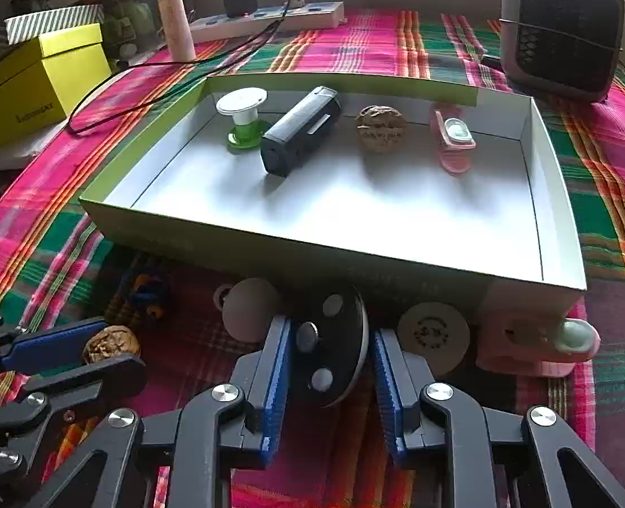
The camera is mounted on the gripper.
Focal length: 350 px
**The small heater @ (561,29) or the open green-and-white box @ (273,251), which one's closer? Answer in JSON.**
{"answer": "open green-and-white box"}

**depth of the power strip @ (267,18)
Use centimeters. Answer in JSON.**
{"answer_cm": 39.9}

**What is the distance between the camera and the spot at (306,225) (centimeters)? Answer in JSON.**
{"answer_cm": 17.5}

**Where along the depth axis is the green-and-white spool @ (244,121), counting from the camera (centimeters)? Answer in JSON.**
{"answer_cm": 21.3}

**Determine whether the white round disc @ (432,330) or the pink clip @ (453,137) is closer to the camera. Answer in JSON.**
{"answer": "white round disc"}

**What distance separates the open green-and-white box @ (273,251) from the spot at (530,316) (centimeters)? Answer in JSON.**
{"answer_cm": 10.0}

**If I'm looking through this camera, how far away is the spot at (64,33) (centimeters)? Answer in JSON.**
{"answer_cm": 31.3}

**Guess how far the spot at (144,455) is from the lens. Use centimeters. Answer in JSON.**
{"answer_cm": 6.5}

